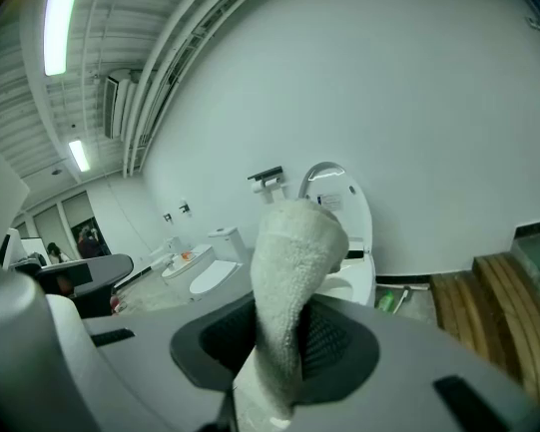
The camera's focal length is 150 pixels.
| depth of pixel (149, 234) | 341.3 cm |
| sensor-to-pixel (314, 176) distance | 84.4 cm |
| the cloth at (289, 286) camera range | 7.8 cm |
